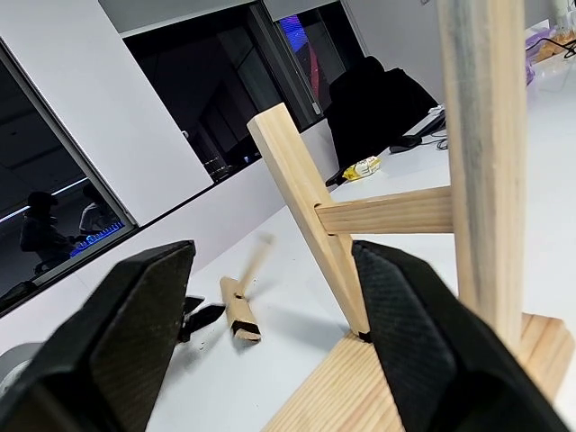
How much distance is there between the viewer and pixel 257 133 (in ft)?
0.770

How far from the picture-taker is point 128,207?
4.496ft

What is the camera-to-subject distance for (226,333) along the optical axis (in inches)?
17.52

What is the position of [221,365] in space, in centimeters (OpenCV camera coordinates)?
(-8.0, 18.2, 37.3)

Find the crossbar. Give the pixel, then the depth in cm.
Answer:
(386, 211), 18.0 cm

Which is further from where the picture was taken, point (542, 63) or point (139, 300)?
point (542, 63)

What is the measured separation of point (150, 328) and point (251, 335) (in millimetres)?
322

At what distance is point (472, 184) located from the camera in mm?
123

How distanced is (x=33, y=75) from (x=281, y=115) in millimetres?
1588

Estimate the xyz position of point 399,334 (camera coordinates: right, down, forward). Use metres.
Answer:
(0.032, 0.027, 0.073)

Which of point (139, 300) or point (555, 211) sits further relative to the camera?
point (555, 211)

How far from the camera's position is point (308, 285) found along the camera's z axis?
1.420 ft

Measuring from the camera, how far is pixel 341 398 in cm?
20.8

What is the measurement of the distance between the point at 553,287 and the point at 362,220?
0.554ft

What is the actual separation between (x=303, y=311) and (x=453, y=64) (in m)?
0.323

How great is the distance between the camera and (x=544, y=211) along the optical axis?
297mm

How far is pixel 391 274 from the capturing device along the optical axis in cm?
7.6

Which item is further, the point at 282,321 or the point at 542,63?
the point at 542,63
